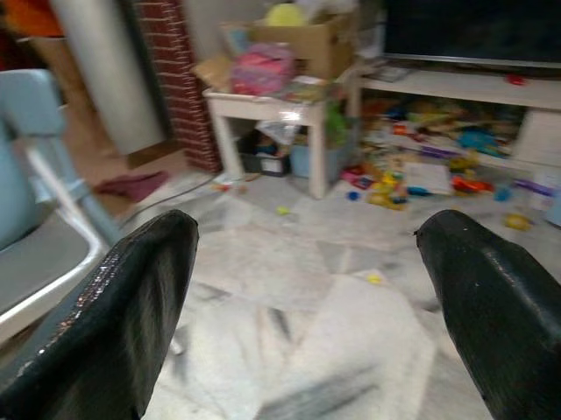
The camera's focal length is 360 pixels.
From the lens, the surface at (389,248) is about 115 centimetres away.
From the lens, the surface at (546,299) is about 6 centimetres away.
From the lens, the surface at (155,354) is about 7 centimetres away.
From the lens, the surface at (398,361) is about 88 centimetres away.
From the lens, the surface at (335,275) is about 110 centimetres away.
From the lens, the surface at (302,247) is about 120 centimetres away.
